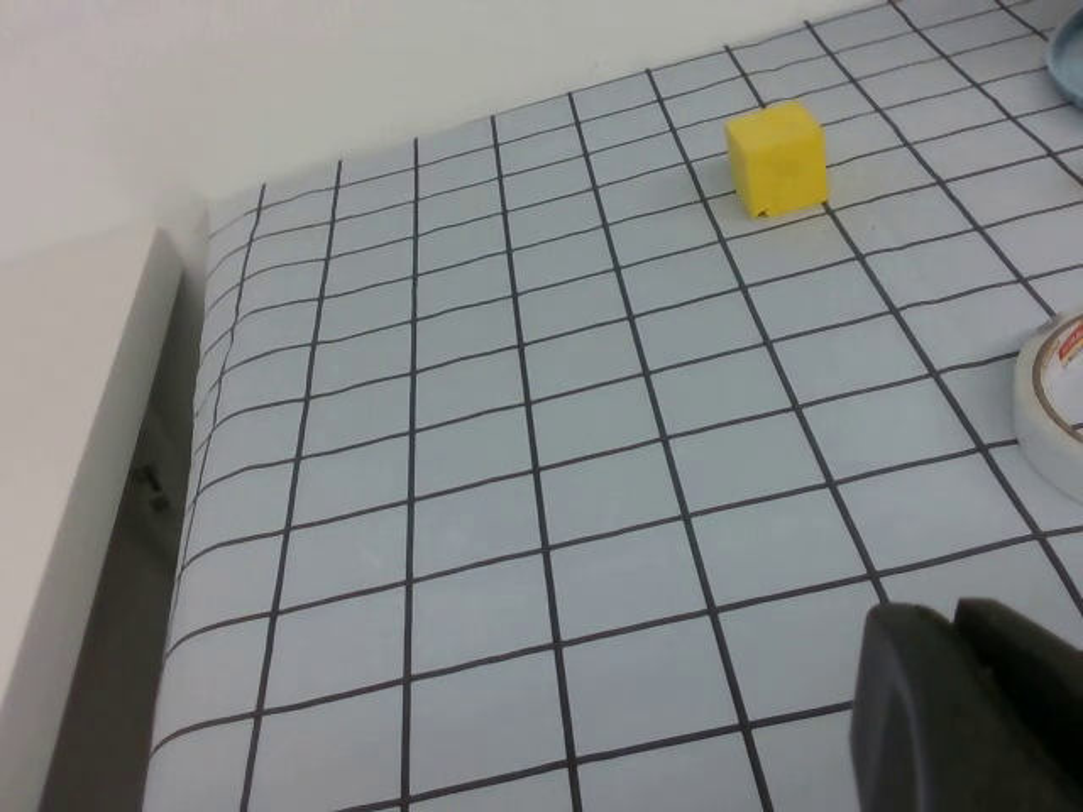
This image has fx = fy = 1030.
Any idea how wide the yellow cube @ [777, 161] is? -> Close to 4.1 cm.
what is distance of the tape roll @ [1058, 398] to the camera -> Close to 33.9 cm.
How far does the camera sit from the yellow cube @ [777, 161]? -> The yellow cube @ [777, 161] sits about 44.8 cm away.
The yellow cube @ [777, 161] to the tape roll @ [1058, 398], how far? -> I'd say 16.5 cm.
